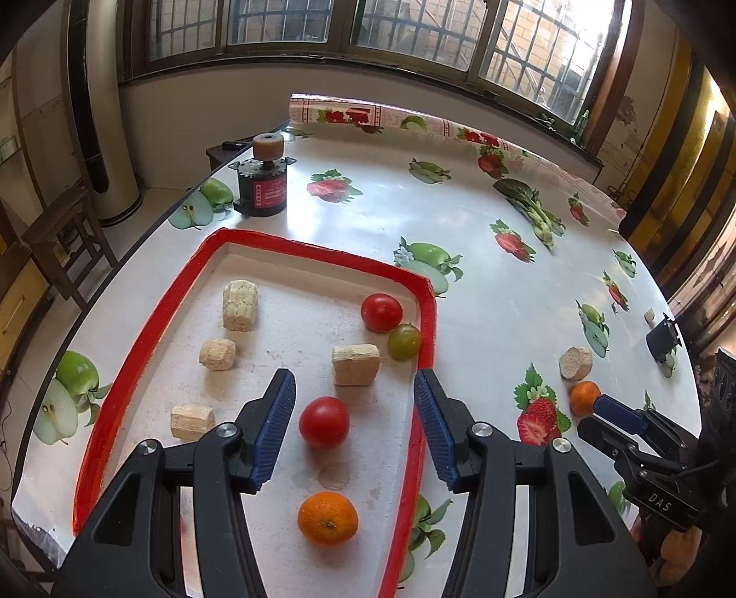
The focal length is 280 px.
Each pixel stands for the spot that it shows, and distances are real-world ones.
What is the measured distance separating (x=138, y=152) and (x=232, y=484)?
2.189 m

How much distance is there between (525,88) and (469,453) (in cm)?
164.1

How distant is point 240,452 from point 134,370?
152mm

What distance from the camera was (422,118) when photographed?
414 millimetres

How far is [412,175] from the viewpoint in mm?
430

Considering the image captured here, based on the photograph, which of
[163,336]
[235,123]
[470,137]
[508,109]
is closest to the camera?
[163,336]

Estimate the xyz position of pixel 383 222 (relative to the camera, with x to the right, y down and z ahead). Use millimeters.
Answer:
(36, -96, 332)

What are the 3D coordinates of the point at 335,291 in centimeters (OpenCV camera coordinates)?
(-1.6, -0.9, 25.2)

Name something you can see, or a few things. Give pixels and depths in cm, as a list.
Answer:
- black jar (261,183): 27.5 cm
- red tray (428,294): 23.5 cm
- green grape (404,341): 21.0 cm

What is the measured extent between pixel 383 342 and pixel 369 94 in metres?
1.239

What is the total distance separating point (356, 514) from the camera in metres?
0.132

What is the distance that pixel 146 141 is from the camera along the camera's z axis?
125.7cm

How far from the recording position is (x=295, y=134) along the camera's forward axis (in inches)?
18.18

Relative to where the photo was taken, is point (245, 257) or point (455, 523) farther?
point (245, 257)

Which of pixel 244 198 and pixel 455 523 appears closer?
pixel 455 523

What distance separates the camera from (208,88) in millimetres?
1026

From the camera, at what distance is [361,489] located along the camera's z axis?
157 mm

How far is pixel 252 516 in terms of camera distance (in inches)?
5.21
